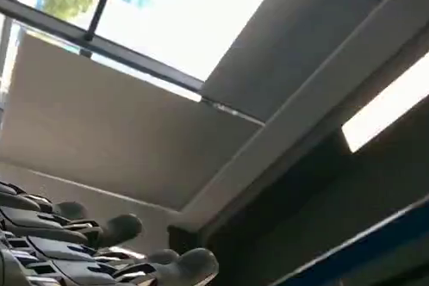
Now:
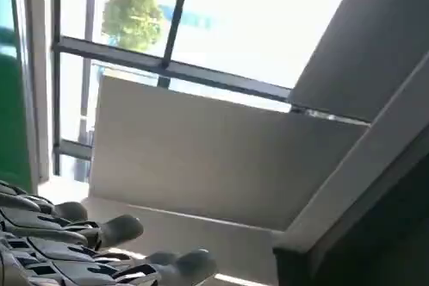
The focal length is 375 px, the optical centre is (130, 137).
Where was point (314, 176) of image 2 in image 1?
[213, 163]
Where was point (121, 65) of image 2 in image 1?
[43, 31]
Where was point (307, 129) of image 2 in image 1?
[213, 120]
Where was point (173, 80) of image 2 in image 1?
[95, 54]
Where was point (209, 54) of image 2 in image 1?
[134, 35]
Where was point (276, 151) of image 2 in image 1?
[183, 137]
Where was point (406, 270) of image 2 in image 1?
[273, 252]
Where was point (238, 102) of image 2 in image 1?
[154, 86]
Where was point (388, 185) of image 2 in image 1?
[270, 179]
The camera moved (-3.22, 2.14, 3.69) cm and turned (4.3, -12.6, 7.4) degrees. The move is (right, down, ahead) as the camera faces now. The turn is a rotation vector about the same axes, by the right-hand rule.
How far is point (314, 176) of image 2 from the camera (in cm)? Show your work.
In image 1: (213, 163)
Lens distortion: small
With the camera's turn undone = (213, 163) rotated by (-4.3, 12.6, -7.4) degrees = (311, 177)
Parallax in x = 311 − 314 = -3 px, too small to triangulate
Depth ≈ 376.9 cm
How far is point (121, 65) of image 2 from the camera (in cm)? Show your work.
In image 1: (43, 31)
Lens distortion: small
With the camera's turn undone = (43, 31) rotated by (-4.3, 12.6, -7.4) degrees = (117, 70)
Parallax in y = 70 − 65 = 5 px, too small to triangulate
Depth ≈ 343.2 cm
